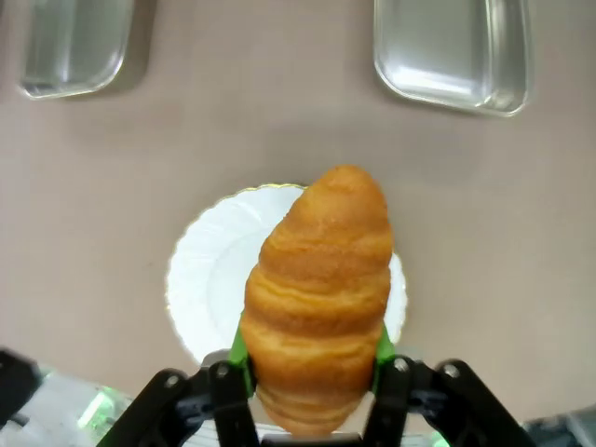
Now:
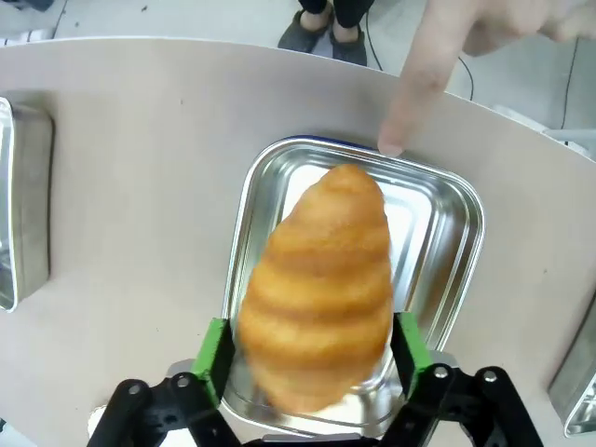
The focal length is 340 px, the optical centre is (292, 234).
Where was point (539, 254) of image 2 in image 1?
out of view
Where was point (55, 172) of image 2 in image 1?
out of view
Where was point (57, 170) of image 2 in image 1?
out of view
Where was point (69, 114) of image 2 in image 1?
out of view
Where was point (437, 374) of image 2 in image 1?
on the gripper
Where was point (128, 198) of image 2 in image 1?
out of view
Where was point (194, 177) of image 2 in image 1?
out of view
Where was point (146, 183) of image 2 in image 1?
out of view
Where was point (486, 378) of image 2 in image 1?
on the gripper
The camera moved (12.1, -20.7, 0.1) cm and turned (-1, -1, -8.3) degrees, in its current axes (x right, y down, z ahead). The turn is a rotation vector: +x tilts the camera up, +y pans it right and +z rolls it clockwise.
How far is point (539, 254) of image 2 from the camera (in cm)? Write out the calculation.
Match in image 1: out of view, so can't triangulate
Depth ≈ 18.1 cm
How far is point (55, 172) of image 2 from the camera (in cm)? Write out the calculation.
Match in image 1: out of view, so can't triangulate
Depth ≈ 26.6 cm
